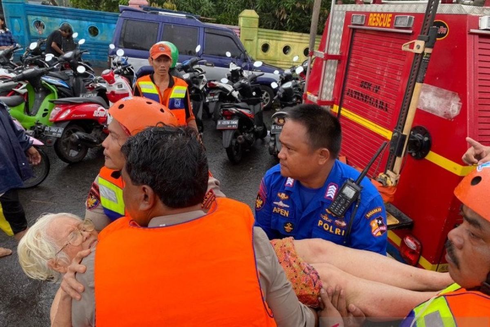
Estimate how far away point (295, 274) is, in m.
1.71
